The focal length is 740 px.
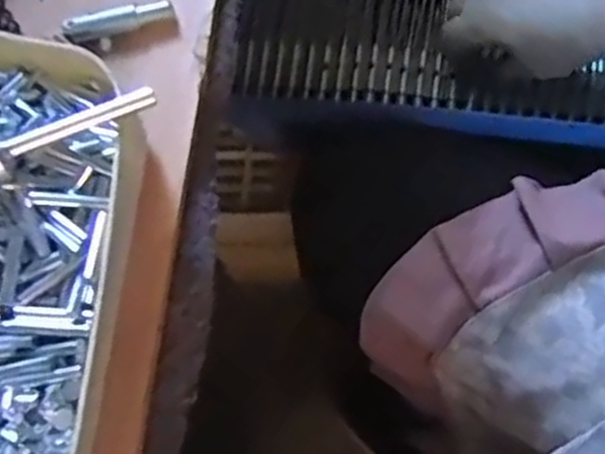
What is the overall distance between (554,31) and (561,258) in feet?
0.487

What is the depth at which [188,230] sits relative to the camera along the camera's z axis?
12.80 inches

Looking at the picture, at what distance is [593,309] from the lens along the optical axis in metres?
0.407

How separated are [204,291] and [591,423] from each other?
0.245 meters

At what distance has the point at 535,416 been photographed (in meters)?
0.435

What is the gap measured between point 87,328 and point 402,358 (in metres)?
0.282

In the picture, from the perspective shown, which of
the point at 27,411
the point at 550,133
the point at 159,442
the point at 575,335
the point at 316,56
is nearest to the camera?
the point at 27,411

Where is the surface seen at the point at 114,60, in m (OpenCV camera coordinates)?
(-0.086, -0.076, 0.345)

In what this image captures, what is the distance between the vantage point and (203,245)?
1.066ft

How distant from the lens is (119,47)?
0.349m

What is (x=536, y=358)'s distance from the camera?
41.7 centimetres

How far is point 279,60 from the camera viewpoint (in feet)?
1.902

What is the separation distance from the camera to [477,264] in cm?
42.7

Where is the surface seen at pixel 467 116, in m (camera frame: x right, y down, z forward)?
(0.111, -0.075, 0.495)

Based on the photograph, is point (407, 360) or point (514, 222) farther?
point (407, 360)

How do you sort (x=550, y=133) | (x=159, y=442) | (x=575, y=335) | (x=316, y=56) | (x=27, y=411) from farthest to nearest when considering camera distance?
(x=316, y=56)
(x=550, y=133)
(x=575, y=335)
(x=159, y=442)
(x=27, y=411)

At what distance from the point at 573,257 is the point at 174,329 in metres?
0.220

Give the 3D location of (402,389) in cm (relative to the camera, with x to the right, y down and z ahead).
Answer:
(7.2, 11.7, 53.2)

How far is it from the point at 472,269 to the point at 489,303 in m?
0.022

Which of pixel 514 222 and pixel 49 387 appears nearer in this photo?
pixel 49 387

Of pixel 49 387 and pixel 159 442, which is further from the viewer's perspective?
pixel 159 442

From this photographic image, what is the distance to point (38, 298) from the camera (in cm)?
27.5

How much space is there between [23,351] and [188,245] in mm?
81
